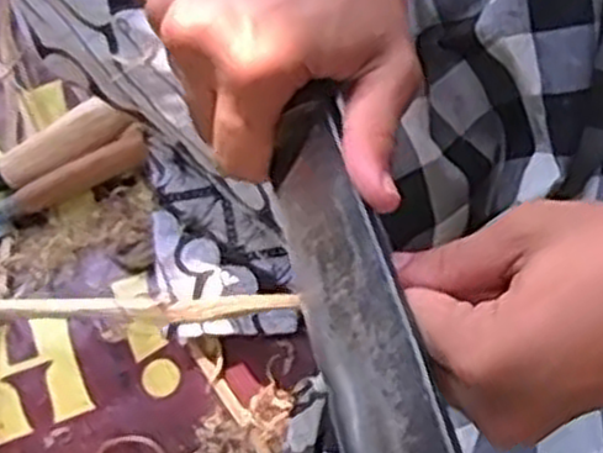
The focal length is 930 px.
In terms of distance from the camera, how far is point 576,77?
40.7 centimetres

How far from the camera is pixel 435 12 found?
0.461m

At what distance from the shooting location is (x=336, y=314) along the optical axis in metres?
0.296

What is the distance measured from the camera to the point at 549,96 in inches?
16.06

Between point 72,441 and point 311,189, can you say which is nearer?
point 311,189

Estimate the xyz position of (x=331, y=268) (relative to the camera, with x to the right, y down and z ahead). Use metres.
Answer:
(0.010, 0.014, 0.303)

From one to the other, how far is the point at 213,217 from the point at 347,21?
286 mm

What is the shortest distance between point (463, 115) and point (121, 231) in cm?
23.5

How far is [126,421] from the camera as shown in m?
0.564

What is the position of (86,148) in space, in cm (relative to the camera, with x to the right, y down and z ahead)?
(-12.5, -4.6, 60.3)

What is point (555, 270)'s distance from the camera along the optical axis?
25.5cm

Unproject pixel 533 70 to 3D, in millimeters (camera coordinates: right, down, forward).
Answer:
(104, -70, 409)

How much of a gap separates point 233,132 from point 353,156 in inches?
1.63

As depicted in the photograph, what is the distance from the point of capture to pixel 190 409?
0.558 m

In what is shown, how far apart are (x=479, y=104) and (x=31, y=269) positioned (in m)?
0.299

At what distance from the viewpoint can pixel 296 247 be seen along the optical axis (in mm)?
316

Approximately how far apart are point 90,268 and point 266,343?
0.399ft

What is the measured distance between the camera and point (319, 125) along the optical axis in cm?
32.2

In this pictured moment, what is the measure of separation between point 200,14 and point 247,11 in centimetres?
1.5
